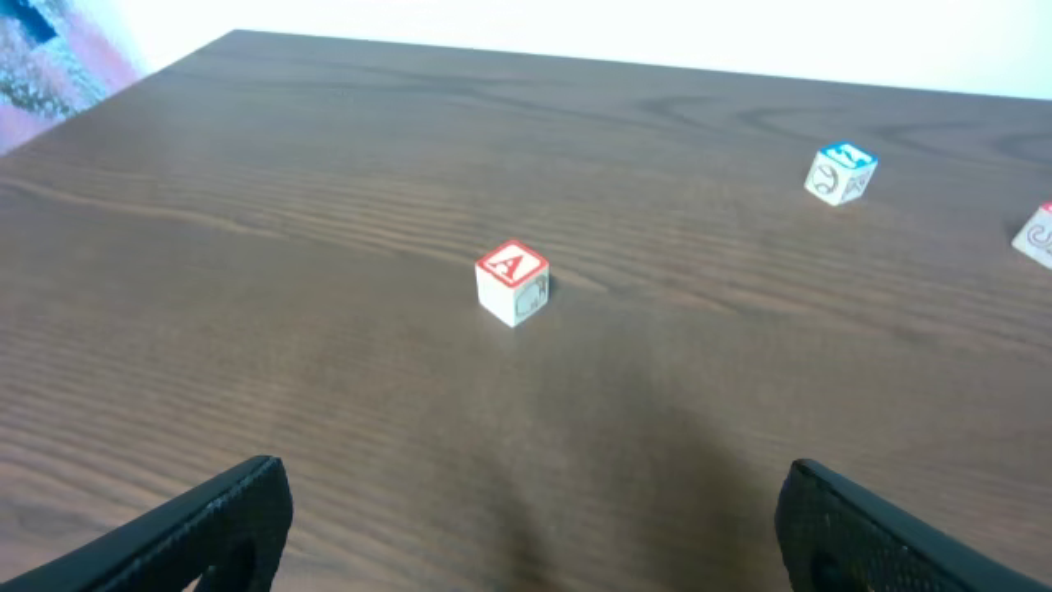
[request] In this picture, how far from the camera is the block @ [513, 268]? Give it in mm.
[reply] 288 mm
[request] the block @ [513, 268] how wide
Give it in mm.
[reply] 42 mm
